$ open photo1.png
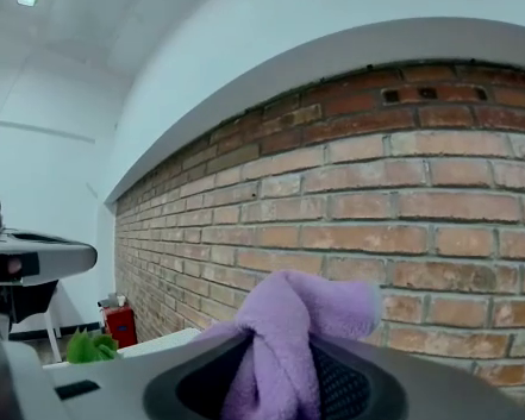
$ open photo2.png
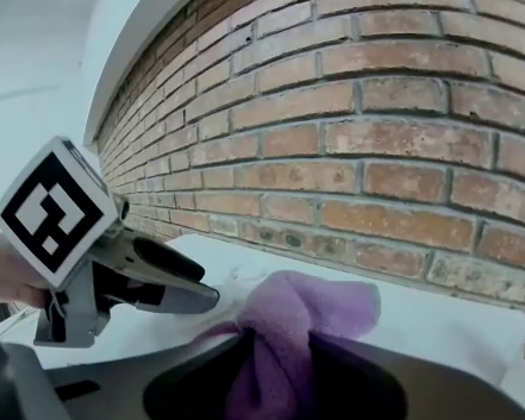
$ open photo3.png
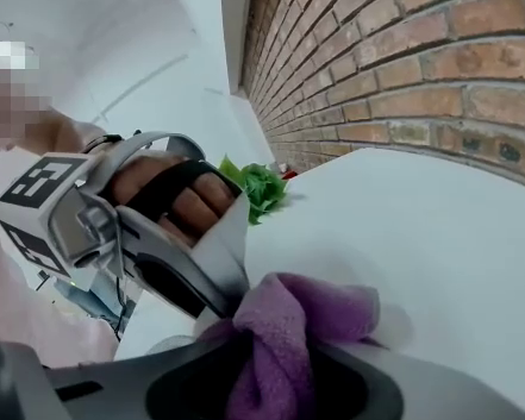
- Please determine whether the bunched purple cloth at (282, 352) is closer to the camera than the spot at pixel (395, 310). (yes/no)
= Yes.
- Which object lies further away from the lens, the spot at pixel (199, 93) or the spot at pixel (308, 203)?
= spot at pixel (199, 93)
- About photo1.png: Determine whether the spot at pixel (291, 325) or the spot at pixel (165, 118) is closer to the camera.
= spot at pixel (291, 325)
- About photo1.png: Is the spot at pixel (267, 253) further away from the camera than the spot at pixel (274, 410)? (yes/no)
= Yes.
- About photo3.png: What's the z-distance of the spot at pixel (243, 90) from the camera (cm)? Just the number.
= 189.7
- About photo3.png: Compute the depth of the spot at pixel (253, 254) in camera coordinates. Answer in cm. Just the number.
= 24.2
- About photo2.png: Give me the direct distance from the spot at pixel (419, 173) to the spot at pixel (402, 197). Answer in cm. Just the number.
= 4.1
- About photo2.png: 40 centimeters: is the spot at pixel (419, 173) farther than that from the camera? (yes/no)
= No.
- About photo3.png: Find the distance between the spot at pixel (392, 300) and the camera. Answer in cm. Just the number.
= 10.0
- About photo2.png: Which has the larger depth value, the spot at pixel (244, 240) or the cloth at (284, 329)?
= spot at pixel (244, 240)
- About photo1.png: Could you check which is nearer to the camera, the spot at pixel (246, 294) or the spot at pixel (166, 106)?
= spot at pixel (246, 294)
